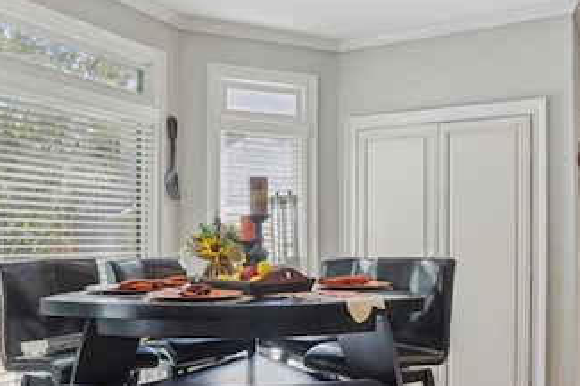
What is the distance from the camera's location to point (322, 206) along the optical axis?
4.29 meters

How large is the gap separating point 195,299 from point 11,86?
1.84m

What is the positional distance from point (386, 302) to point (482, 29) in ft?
8.78

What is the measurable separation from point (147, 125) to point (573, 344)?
2851 mm

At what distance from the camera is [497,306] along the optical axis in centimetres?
364

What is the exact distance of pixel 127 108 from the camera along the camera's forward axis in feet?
11.9

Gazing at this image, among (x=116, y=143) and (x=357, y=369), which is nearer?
(x=357, y=369)

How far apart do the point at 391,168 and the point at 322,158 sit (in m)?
0.51

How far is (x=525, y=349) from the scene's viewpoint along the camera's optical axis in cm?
351

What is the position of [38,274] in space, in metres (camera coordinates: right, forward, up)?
(-1.02, 2.54, -0.34)

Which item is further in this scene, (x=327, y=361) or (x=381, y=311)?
(x=327, y=361)

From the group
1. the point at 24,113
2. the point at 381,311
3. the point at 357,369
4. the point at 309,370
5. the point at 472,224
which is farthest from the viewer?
the point at 472,224

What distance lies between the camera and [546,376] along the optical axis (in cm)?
345

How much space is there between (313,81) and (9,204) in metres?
2.18

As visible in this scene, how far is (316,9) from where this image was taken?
3.82 metres

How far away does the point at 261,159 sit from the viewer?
4183mm

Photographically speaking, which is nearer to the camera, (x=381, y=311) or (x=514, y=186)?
(x=381, y=311)

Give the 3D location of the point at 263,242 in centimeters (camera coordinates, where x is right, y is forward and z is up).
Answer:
(-9, 217, -18)

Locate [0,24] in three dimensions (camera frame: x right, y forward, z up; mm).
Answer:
(-1347, 3055, 779)

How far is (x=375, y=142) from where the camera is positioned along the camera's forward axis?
4194mm

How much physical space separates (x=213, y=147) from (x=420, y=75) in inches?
57.2

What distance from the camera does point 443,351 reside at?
95.0 inches

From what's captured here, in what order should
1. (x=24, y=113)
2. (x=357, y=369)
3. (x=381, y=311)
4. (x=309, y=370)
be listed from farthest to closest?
(x=24, y=113) > (x=309, y=370) > (x=357, y=369) > (x=381, y=311)
